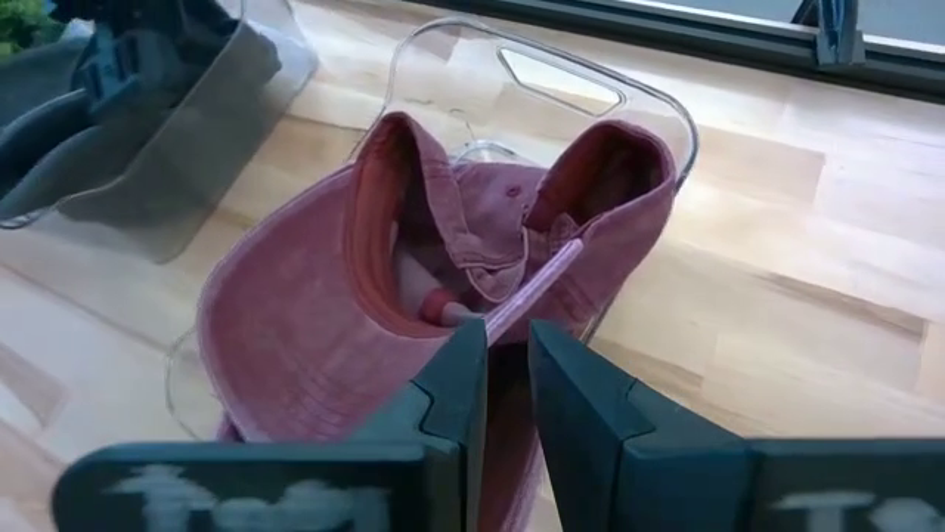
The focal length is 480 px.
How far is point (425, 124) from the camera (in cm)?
38.1
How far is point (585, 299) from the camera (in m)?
0.219
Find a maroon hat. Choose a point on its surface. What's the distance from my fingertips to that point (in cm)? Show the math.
Where the fingertips would meet: pixel (517, 349), depth ≈ 10.9 cm
Maroon hat: pixel (428, 241), depth ≈ 28.7 cm
Forward = object depth − fingertip depth = 28.7 − 10.9 = 17.8 cm
Right of the fingertips ≈ -3.6 cm
Down from the fingertips ≈ -3.4 cm
Straight-line distance = √(forward² + right² + down²) = √(17.8² + (-3.6)² + (-3.4)²) = 18.5 cm
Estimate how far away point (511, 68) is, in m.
0.380
